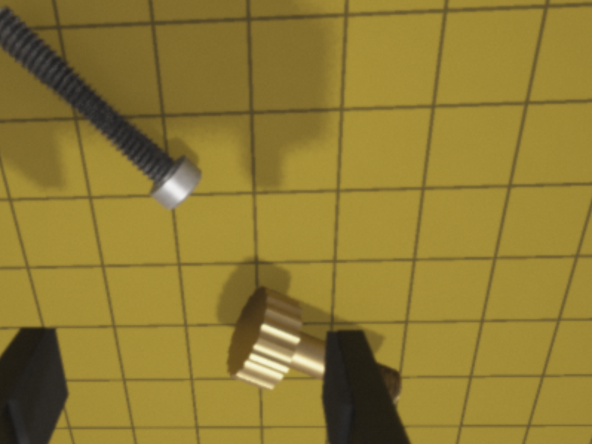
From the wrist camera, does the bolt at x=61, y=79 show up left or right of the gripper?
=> left
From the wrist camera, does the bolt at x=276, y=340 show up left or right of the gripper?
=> right
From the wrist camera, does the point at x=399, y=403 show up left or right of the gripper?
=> right
